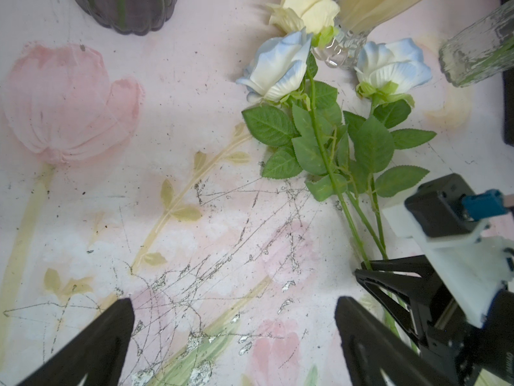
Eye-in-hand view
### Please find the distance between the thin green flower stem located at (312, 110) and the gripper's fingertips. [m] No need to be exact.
0.22 metres

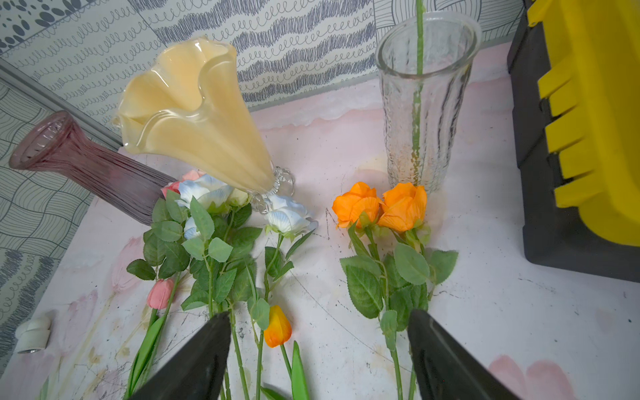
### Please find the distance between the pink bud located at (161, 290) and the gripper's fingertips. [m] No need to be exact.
0.38 metres

